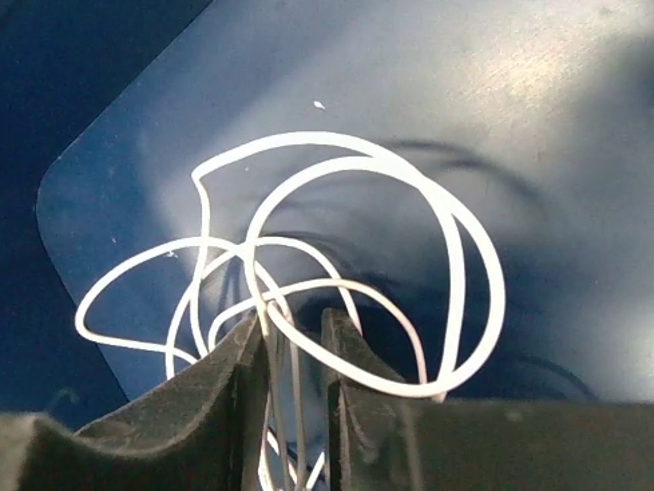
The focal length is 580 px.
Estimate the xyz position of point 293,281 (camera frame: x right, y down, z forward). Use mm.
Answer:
(-9, 10, 154)

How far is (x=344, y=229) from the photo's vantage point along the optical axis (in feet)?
0.476

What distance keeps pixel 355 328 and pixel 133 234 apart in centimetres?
8.3

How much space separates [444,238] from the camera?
0.442ft

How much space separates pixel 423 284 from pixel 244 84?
0.223 feet

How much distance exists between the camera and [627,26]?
112 millimetres

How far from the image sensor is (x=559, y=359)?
12.9 cm

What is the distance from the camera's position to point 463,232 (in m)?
0.132

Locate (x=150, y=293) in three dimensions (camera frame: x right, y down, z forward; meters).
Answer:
(-0.054, 0.015, 0.176)

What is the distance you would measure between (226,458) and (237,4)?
0.355 feet

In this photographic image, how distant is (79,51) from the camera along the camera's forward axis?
0.136 metres

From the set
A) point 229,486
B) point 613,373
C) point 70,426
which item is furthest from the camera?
point 70,426

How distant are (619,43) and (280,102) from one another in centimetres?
7.7

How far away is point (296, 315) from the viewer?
0.508 feet

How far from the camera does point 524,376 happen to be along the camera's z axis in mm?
133

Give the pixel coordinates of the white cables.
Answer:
[304,137]

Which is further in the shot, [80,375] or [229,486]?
[80,375]

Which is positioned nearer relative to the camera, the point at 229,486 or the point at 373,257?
the point at 229,486
